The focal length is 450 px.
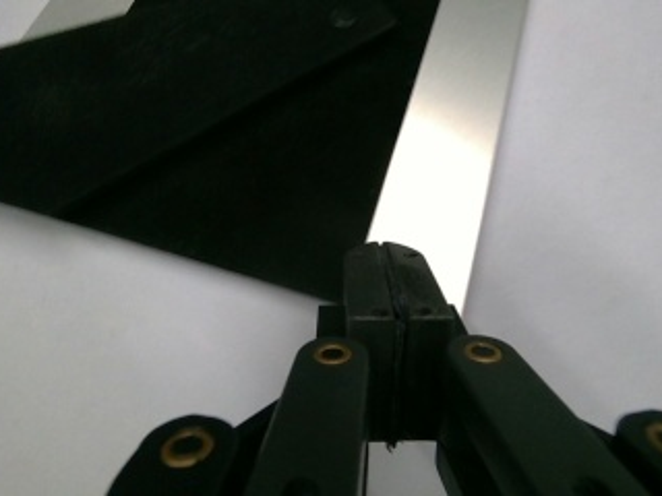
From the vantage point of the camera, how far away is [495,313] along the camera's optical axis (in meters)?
0.119

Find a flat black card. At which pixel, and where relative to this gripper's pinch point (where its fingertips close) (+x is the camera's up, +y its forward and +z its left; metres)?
(216, 133), offset (0.036, 0.005, 0.041)

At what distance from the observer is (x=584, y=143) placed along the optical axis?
0.136 m

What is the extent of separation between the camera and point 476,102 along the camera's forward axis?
14.3cm

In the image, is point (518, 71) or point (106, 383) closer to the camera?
point (106, 383)

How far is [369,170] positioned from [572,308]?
0.066 meters

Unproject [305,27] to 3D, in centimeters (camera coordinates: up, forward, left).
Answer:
(7.0, 14.2, 0.8)

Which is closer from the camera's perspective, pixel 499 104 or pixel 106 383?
pixel 106 383

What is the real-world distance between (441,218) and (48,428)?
11.7cm

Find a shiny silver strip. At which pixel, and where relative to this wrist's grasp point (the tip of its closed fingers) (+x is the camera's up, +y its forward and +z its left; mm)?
(447, 145), offset (38, 26, -24)

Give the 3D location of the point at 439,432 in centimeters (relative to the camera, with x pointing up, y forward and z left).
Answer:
(-3.1, 7.5, -1.8)

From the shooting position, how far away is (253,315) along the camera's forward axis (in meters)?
0.121

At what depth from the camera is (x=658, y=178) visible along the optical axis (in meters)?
0.131

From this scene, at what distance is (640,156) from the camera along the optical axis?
0.134 meters

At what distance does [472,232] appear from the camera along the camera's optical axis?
0.128 metres

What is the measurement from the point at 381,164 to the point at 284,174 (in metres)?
0.032

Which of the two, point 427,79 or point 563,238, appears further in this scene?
point 427,79

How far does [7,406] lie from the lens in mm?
115
